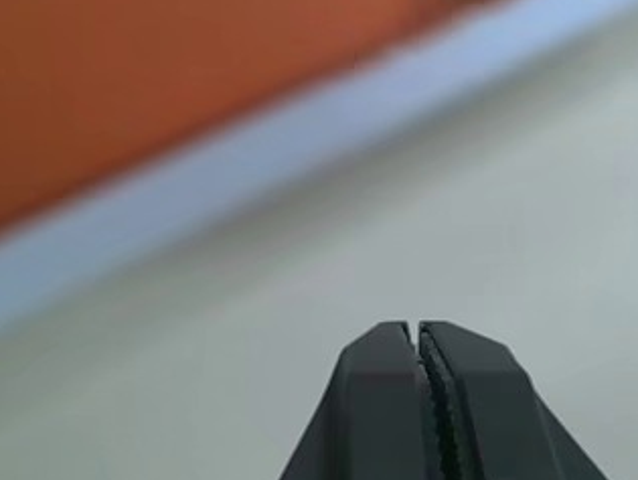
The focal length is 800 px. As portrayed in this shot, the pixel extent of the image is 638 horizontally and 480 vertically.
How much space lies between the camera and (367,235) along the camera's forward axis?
6.14 inches

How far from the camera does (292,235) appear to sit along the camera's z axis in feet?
0.499

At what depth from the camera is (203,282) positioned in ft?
0.481

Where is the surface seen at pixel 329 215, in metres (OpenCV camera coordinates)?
(0.002, -0.005, 0.155)

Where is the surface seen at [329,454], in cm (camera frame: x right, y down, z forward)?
(0.1, 2.0, 7.2)

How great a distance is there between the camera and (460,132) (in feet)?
0.537

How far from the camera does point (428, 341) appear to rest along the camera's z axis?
88mm

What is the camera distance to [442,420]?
0.074 metres

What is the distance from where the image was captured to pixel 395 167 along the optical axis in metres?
0.159

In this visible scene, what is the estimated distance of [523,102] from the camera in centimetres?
16.8

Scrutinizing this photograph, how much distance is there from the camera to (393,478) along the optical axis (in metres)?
0.065
